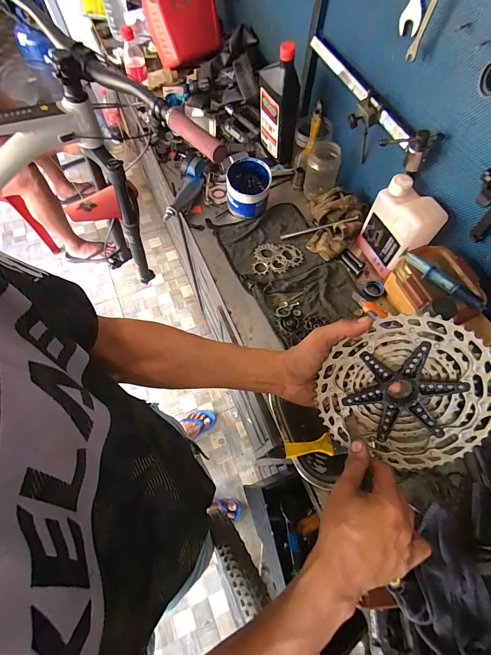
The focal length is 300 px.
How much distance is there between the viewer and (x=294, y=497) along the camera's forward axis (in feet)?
2.132

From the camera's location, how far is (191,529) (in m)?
0.343

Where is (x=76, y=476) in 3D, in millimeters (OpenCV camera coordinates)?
(-125, 111, 222)

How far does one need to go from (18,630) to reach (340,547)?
0.248m

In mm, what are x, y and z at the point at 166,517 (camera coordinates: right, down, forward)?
(-85, 205, 323)

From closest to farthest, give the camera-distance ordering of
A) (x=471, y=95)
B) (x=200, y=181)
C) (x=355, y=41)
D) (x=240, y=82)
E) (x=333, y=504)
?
(x=333, y=504) < (x=471, y=95) < (x=355, y=41) < (x=200, y=181) < (x=240, y=82)

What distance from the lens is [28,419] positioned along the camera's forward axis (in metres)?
0.189

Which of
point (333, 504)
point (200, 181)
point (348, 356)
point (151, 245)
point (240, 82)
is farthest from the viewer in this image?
point (151, 245)

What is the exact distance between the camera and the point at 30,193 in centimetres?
132.6

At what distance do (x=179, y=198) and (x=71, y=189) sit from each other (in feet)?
4.706

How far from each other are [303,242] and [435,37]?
1.231ft

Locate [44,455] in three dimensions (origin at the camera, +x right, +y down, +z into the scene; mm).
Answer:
(-130, 83, 196)

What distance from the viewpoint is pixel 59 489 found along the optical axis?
206 mm

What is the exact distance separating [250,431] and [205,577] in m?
0.547

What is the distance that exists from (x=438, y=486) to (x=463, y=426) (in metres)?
0.218

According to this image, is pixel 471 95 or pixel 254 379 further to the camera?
pixel 471 95

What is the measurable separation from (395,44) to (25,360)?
0.702 meters

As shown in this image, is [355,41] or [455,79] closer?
[455,79]

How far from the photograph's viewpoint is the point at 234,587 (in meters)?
0.620

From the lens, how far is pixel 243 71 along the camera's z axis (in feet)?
2.732

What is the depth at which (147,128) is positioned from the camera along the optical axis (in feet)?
2.910

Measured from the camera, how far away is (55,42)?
2.033ft

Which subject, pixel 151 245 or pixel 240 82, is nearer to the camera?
pixel 240 82
